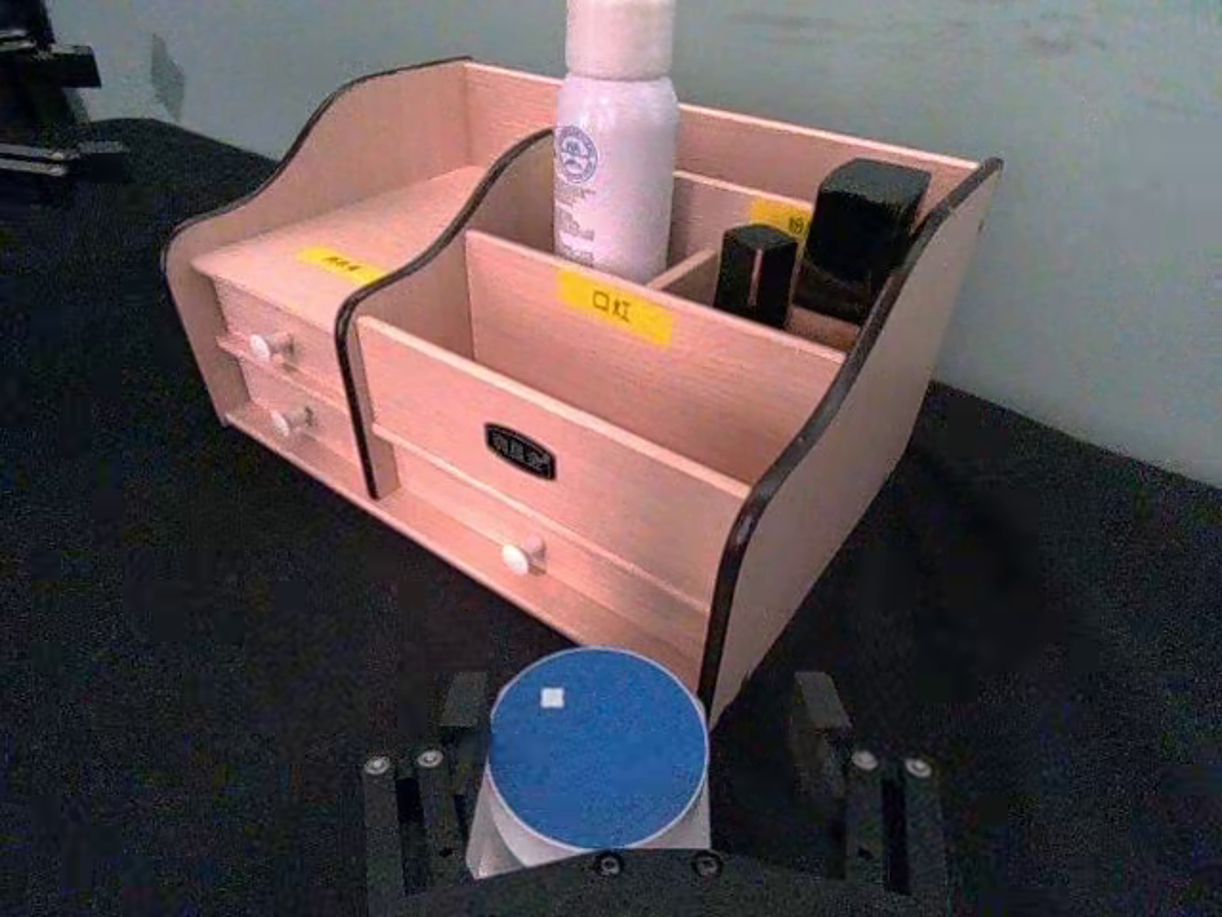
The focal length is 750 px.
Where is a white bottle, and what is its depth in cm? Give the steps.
Position in the image: (615, 155)
Edges: (554, 141), (676, 141)
Apparent span = 676 - 554 = 122 px
Real span ≈ 4.3 cm
Depth = focal length * real span / apparent span = 750 * 4.3 / 122 = 26.4 cm
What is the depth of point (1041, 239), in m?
0.36
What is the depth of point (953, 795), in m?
0.23
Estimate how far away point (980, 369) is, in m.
0.41
